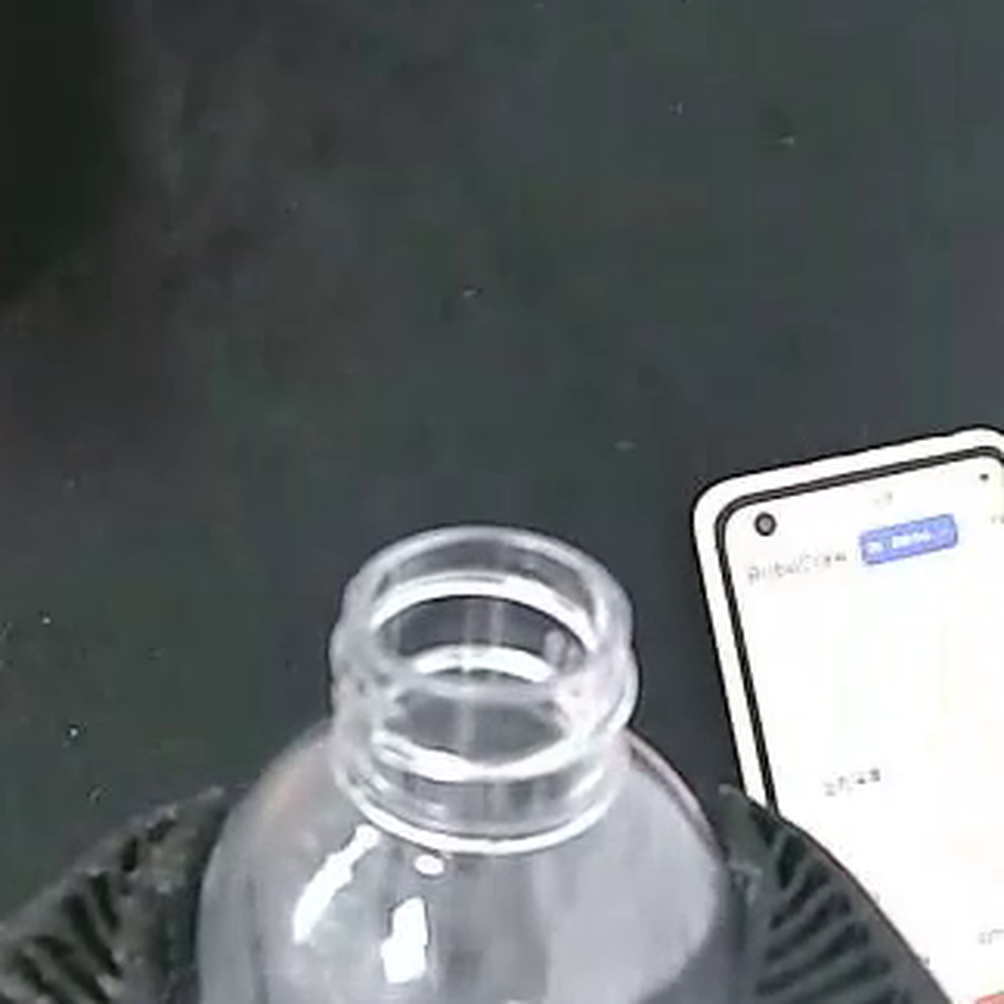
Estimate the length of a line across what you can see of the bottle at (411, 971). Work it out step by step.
Physical size ≈ 4.4 cm
Edges: (202, 971), (729, 971)
Size in pixels = 729 − 202 = 527 px
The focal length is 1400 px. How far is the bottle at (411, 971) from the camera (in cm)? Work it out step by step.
Depth = focal length × physical size / size in pixels = 1400 × 4.4 / 527 = 11.7 cm
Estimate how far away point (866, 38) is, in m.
0.306
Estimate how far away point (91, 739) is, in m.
0.267
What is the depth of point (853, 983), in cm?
10.6
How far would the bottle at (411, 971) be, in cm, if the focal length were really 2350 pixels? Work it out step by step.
Depth = focal length × physical size / size in pixels = 2350 × 4.4 / 527 = 19.6 cm
